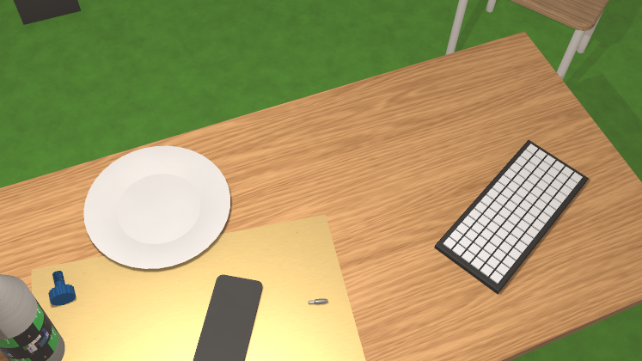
* **depth at the point at (184, 237):** 1.25 m
* **further back: the bottle at (11, 317) or the phone at (228, 325):** the phone
* **est. distance the point at (467, 257) to the phone at (228, 325):** 0.41 m
* **the keyboard at (511, 216) to the bottle at (11, 317) straight line:** 0.80 m
* **the keyboard at (511, 216) distance from lens:** 1.28 m
* **depth at the bolt at (61, 290):** 1.15 m
* **the point at (137, 231) depth:** 1.25 m
* **estimated depth of the point at (62, 266):** 1.22 m
